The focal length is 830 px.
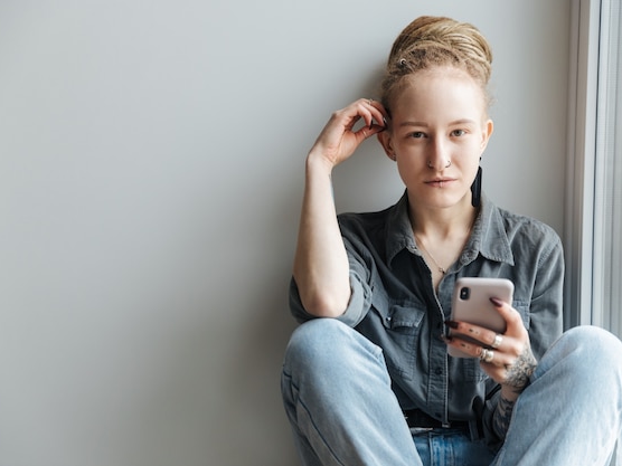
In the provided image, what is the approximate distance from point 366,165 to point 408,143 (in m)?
0.23

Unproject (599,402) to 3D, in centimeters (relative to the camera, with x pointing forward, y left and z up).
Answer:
(109, -38, -22)

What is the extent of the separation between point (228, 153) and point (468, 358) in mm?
603

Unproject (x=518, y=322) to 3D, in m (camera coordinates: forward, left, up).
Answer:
(1.19, -0.30, -0.13)

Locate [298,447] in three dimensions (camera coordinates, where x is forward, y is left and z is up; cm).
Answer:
(136, 2, -35)

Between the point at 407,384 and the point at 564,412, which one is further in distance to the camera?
the point at 407,384

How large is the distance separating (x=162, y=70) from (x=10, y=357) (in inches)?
25.7

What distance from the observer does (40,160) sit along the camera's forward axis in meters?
1.63

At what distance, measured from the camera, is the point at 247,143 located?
159 cm

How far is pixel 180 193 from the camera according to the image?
63.5 inches

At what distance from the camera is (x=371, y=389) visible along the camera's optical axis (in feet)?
3.90

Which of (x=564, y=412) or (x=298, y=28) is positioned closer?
(x=564, y=412)

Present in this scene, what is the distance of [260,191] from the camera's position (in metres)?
1.60

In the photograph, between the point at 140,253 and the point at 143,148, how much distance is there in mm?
206

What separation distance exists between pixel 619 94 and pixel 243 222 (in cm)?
71

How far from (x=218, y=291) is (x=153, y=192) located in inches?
9.0

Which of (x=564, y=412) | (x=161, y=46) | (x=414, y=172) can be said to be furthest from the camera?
(x=161, y=46)

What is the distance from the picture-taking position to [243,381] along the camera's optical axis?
1.64 metres

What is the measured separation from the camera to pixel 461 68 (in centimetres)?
134

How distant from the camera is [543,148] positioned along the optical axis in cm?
152

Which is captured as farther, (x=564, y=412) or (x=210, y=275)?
(x=210, y=275)

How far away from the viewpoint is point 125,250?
1635 mm

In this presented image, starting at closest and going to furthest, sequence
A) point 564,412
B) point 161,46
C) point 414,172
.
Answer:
point 564,412, point 414,172, point 161,46
